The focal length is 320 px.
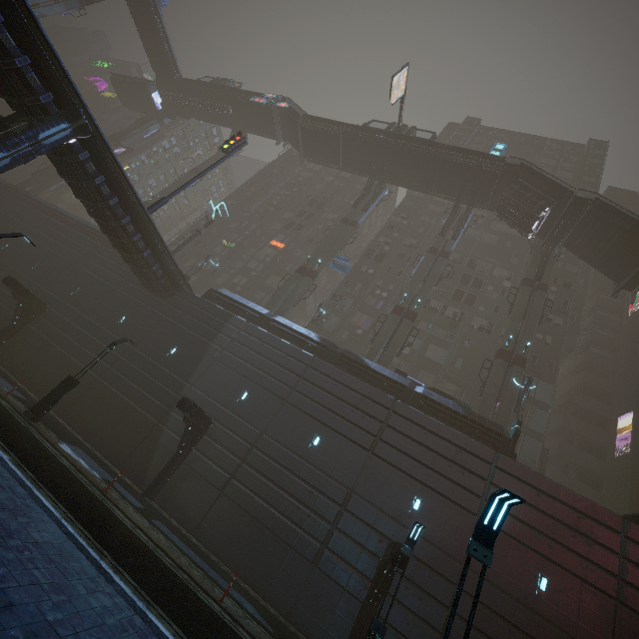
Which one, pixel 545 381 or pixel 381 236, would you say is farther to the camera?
pixel 381 236

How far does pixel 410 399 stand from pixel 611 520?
10.8 metres

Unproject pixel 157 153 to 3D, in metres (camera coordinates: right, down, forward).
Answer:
(-34.25, -35.09, 67.44)

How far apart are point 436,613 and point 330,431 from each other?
9157 mm

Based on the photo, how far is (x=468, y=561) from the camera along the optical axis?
5.48 metres

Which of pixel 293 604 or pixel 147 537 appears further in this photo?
pixel 293 604

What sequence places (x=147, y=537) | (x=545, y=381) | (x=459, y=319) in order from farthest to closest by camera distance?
(x=459, y=319)
(x=545, y=381)
(x=147, y=537)

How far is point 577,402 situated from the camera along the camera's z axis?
32.3m

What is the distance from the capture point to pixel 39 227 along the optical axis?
32250mm

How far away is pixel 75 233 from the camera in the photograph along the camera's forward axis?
31359 mm

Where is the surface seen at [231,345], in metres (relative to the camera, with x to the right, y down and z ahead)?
(-6.28, 1.88, 22.72)

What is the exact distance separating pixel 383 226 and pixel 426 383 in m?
22.7

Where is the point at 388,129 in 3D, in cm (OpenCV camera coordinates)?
(794, -2177, 3656)

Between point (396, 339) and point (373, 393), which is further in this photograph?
point (396, 339)

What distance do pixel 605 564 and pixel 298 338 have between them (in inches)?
783

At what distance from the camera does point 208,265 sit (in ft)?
138

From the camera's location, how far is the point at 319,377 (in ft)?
68.6

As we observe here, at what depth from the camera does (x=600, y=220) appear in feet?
88.7

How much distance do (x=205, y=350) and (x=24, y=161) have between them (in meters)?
13.5

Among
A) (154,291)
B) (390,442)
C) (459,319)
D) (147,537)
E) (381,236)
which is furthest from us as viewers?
(381,236)

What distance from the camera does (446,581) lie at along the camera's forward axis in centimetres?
1480

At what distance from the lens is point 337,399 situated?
20188mm

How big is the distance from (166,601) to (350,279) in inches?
1328
